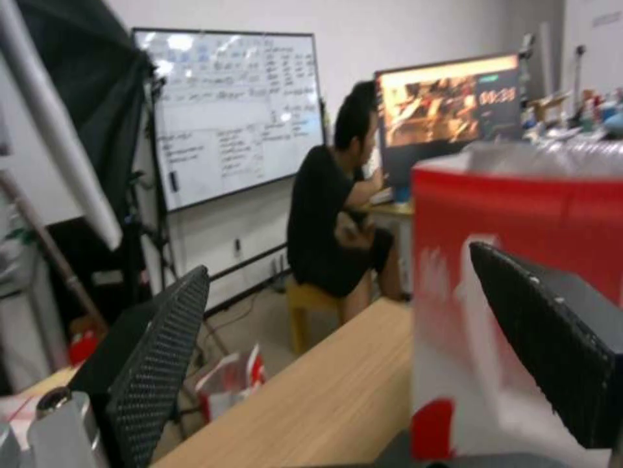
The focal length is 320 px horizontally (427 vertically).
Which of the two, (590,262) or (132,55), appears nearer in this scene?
(590,262)

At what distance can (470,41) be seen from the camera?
4.809 meters

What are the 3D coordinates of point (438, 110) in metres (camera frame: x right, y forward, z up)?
(0.553, 1.371, 0.412)

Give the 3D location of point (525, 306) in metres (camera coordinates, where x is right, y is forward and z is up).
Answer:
(0.062, 0.090, -0.015)

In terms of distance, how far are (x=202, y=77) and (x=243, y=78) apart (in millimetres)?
332

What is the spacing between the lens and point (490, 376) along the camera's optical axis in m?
0.306

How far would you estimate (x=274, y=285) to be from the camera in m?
3.015

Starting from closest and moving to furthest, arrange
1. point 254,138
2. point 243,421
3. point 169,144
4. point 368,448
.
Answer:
1. point 368,448
2. point 243,421
3. point 169,144
4. point 254,138

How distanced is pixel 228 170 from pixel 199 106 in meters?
0.402

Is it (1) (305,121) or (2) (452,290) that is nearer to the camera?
(2) (452,290)

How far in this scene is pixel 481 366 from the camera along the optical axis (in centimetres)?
31.1

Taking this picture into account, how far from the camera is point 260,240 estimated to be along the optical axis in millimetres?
2921

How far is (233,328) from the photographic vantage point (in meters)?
2.445

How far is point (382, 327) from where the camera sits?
0.697 m

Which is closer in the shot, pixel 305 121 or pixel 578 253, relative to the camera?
pixel 578 253

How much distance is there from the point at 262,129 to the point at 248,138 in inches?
5.78

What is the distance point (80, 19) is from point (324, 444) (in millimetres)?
1006

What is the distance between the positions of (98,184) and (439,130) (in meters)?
1.279

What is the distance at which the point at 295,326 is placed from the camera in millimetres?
2068

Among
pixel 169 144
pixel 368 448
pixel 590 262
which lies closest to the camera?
pixel 590 262

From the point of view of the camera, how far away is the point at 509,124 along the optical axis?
137.3 centimetres

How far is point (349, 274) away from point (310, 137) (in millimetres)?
1548

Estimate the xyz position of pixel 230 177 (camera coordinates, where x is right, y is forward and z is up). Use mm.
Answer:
(-632, 2494, 355)
